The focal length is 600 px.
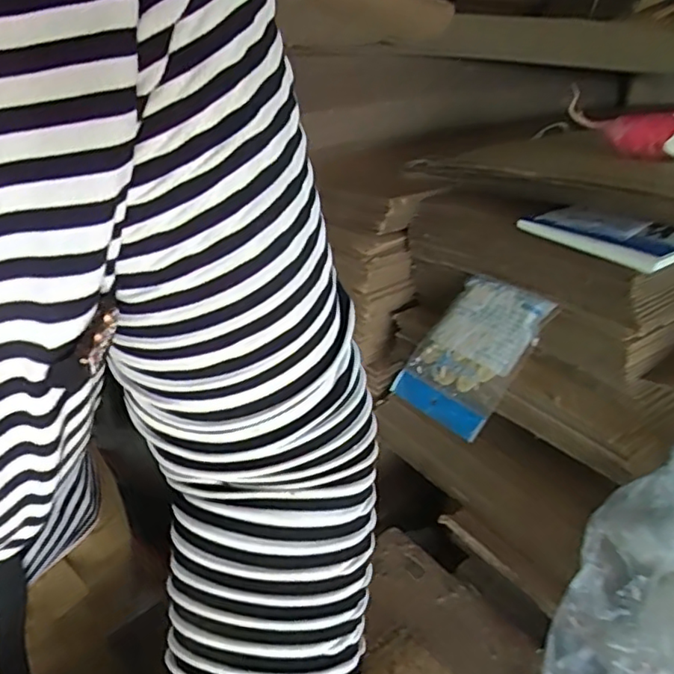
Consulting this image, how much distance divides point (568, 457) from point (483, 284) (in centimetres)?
24.5

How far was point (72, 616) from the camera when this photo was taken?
0.523m

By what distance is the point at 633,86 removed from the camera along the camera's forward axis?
1.575 meters

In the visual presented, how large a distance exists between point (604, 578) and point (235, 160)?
1.589 ft

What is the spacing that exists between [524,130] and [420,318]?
55.3 centimetres

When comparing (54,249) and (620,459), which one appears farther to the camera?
(620,459)

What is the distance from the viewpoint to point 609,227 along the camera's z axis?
665 mm

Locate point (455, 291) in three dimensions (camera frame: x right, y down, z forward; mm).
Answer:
(157, -61, 791)

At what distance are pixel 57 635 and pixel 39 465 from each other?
0.373 metres

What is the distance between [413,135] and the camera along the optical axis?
116.3cm

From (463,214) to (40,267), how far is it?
2.314 feet

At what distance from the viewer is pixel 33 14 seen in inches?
6.35

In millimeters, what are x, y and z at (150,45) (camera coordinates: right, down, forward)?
(-55, -86, 177)

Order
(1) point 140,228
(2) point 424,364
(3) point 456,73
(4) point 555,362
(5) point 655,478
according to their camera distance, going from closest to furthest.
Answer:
(1) point 140,228, (5) point 655,478, (4) point 555,362, (2) point 424,364, (3) point 456,73

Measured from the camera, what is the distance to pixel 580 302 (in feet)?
2.170

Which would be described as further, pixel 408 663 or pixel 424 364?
pixel 424 364

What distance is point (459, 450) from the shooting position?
70.9 cm

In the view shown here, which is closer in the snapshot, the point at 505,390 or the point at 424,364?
the point at 505,390

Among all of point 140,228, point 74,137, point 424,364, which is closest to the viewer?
point 74,137

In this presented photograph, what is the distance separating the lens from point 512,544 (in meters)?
0.608

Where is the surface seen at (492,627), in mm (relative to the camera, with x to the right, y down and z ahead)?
(149, 280, 575)

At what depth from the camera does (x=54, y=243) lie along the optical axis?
0.186 m

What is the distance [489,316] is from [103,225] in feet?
1.950
